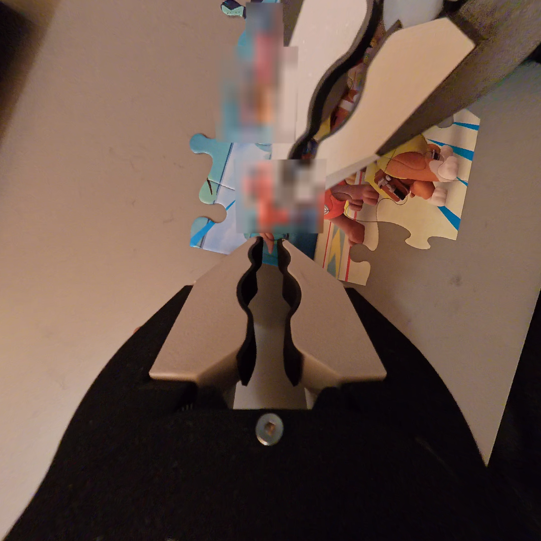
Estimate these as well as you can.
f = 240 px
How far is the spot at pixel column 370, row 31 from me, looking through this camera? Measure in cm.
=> 8.8
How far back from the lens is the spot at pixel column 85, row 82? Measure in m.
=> 0.146
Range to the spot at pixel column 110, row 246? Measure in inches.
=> 5.8
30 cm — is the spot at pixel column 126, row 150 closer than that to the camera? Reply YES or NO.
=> YES
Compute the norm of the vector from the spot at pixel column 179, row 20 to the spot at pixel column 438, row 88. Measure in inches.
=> 6.5
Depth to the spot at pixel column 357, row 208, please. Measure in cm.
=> 15.9
